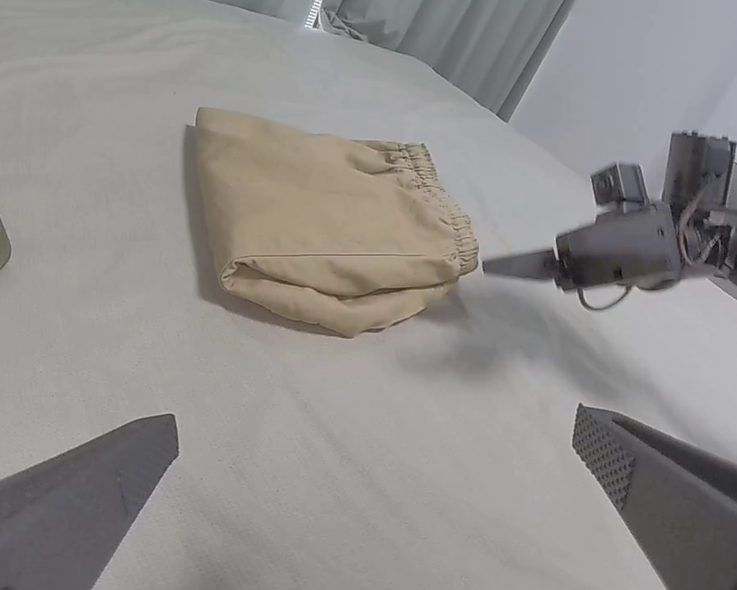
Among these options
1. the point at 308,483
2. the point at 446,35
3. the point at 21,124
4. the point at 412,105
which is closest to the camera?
the point at 308,483

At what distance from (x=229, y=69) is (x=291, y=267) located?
472 millimetres

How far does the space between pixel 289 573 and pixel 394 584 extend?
0.171 ft

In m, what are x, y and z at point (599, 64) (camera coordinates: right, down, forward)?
(1.141, -1.074, 1.717)

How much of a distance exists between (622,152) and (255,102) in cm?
193.0

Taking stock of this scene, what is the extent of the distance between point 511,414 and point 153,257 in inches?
11.05

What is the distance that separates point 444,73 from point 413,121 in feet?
3.628

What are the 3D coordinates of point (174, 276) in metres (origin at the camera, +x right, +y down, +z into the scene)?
(-0.127, -0.009, 0.268)

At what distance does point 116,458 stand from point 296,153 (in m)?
0.334

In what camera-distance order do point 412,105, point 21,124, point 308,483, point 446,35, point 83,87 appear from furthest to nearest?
point 446,35, point 412,105, point 83,87, point 21,124, point 308,483

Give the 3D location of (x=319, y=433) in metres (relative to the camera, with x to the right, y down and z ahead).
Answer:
(-0.028, 0.079, 0.242)

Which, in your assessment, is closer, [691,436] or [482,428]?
[482,428]

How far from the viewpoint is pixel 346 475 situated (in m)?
0.231

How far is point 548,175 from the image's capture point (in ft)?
3.080

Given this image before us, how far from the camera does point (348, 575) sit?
0.192m

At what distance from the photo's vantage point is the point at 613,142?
1.820 meters

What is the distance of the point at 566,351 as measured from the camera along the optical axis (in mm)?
409

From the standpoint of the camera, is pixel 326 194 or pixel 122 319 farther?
pixel 326 194

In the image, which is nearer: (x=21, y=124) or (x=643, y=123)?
(x=21, y=124)

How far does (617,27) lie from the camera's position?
159.8cm

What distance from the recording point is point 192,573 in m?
0.163

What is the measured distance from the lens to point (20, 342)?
188 millimetres

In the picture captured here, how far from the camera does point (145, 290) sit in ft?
0.818
